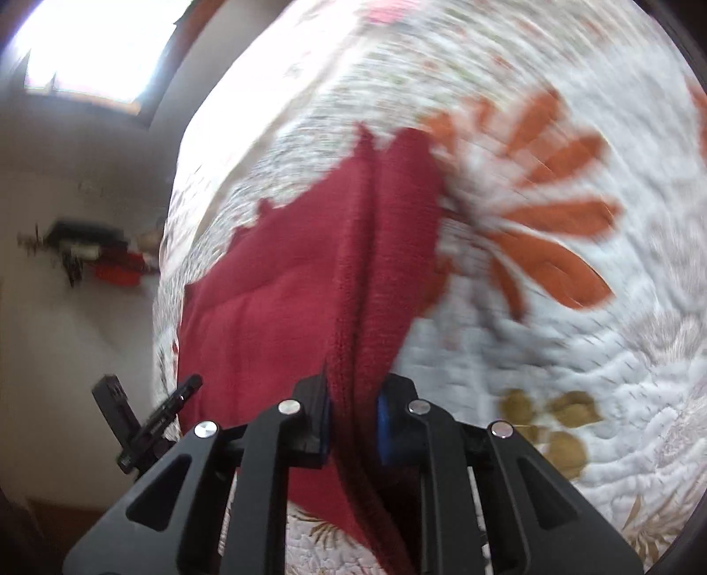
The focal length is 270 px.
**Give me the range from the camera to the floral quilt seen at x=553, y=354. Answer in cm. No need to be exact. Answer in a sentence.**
It's roughly 10cm from the lens.

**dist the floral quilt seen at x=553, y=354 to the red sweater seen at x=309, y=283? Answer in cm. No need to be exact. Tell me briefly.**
Roughly 18cm in a straight line.

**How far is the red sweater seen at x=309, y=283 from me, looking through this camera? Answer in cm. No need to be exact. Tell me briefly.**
Maybe 22cm.

